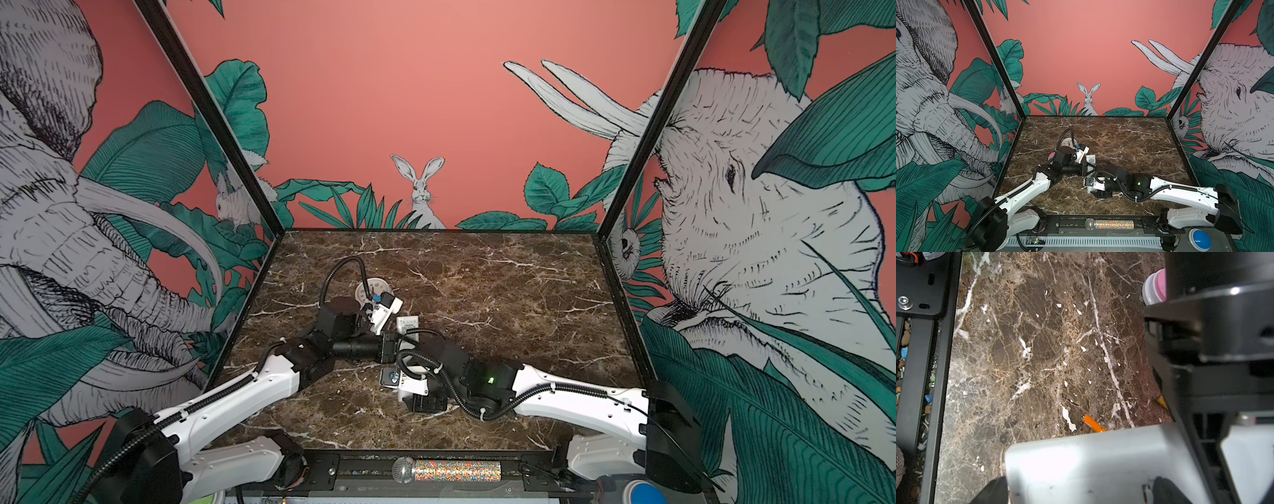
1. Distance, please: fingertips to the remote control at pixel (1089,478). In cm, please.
1.0 cm
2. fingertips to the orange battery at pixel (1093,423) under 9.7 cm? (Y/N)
N
